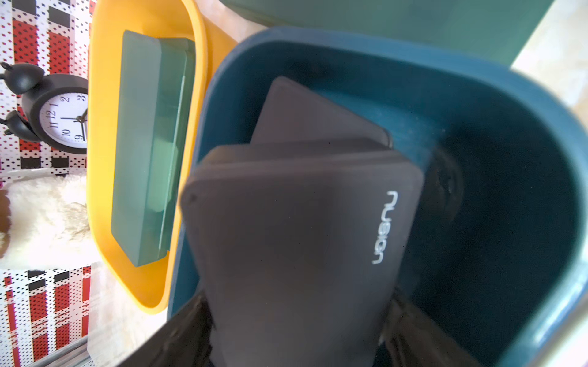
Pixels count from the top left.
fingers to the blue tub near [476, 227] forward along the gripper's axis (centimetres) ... 3
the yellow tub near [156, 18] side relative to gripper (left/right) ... left
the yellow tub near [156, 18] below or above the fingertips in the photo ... above
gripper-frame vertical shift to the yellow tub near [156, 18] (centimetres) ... 13 up
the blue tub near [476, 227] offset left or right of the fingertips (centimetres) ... 10 to the right
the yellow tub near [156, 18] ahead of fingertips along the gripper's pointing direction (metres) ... 0.17
